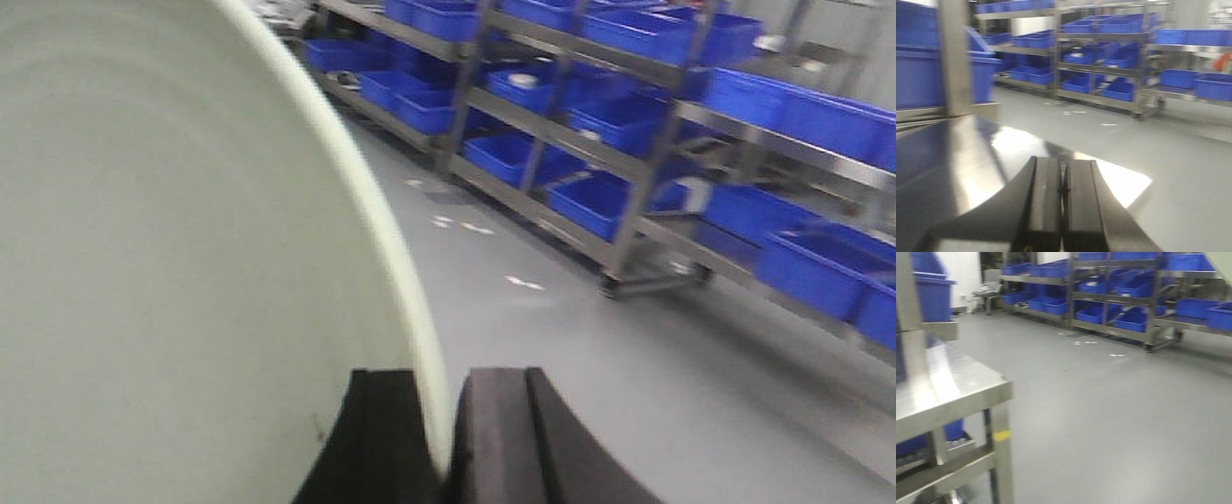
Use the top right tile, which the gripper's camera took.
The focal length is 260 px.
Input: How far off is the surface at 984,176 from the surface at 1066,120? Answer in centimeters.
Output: 243.2 centimeters
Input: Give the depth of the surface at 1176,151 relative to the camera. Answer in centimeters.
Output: 218.7 centimeters
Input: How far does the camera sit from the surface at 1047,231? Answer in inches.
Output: 3.0 inches
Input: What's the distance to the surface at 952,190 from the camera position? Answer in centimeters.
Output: 41.4 centimeters
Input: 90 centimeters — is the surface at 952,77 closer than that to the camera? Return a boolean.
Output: true
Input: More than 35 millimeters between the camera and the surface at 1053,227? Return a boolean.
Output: true
